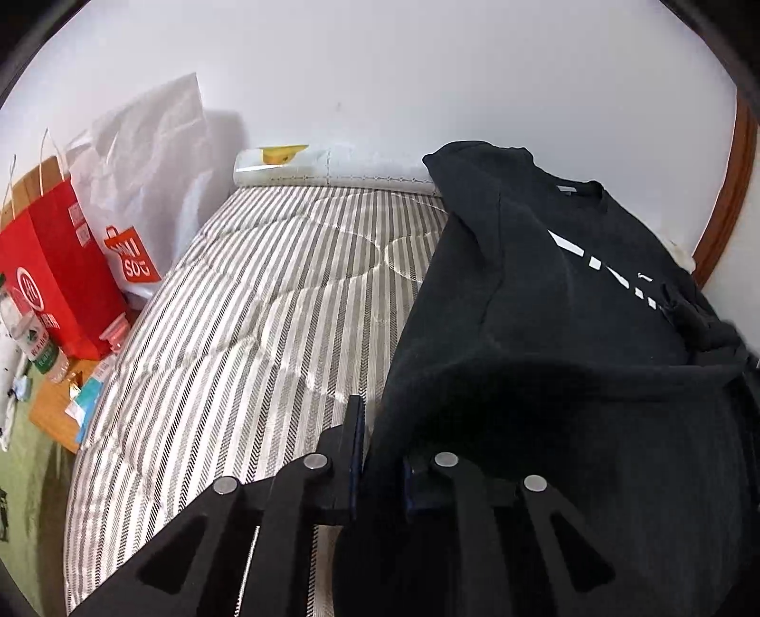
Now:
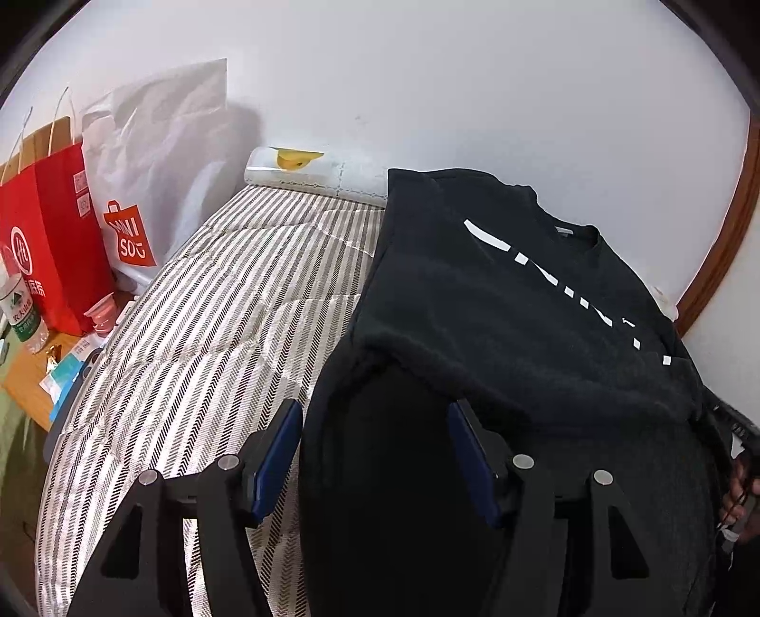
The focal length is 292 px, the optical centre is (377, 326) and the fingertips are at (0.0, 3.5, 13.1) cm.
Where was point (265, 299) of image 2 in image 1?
[261, 295]
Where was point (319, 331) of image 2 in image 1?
[315, 318]
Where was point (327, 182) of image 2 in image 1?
[316, 171]
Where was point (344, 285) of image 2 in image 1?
[339, 270]
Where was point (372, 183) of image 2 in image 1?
[362, 167]
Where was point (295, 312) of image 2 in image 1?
[291, 303]
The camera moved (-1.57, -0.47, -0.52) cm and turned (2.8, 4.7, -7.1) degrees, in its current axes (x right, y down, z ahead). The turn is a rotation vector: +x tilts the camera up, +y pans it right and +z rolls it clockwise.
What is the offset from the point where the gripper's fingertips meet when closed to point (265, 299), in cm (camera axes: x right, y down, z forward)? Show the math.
Match in image 1: (261, 295)
Lens distortion: small
Without the rotation = (261, 295) rotated by (-2.8, -4.7, 7.1) degrees = (237, 292)
Parallax in x = 237 - 265 = -28 px
Pixels from centre = 237 - 377 = -140 px
Depth = (focal length * move right - pixels from centre * move ahead) / parallax = (292 * (-1.57) - (-140) * (-0.52)) / (-28) = (-458.44 - 72.8) / (-28) = -531.24 / (-28) = 19.0 cm
Right of the camera ~ -7.7 cm
Down from the camera ~ -1.8 cm
Offset = (right, down, depth) - fingertips = (-7.7, -1.8, 19.0) - (0.0, 3.5, 13.1) = (-7.7, -5.3, 5.9) cm
Would closing now pinch that exact spot? no
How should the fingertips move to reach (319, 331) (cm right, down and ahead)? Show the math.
Match in image 1: (315, 318)
Lens distortion: small
Without the rotation = (315, 318) rotated by (-2.8, -4.7, 7.1) degrees = (290, 323)
Parallax in x = 290 - 319 = -29 px
Pixels from centre = 290 - 377 = -87 px
Depth = (focal length * move right - pixels from centre * move ahead) / parallax = (292 * (-1.57) - (-87) * (-0.52)) / (-29) = (-458.44 - 45.24) / (-29) = -503.68 / (-29) = 17.4 cm
Right of the camera = (x - centre x) * depth / focal length = (319 - 377) * 17.4 / 292 = -3.5 cm
Down from the camera = (y - centre y) * depth / focal length = (331 - 326) * 17.4 / 292 = 0.3 cm
Offset = (right, down, depth) - fingertips = (-3.5, 0.3, 17.4) - (0.0, 3.5, 13.1) = (-3.5, -3.2, 4.3) cm
Would closing now pinch that exact spot? no
